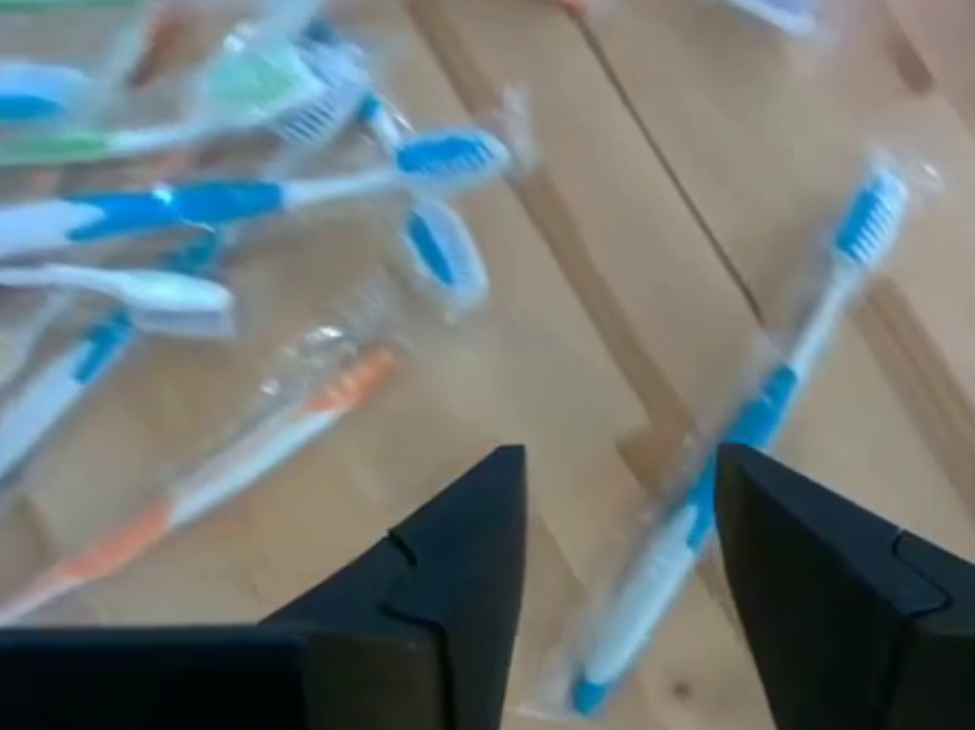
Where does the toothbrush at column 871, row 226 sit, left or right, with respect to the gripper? right
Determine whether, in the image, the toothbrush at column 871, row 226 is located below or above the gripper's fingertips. above
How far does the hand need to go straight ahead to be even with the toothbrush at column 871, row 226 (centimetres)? 10.7
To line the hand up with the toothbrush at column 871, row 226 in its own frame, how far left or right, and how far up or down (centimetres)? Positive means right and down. [7.5, -2.0]
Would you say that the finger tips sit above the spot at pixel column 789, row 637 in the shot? yes
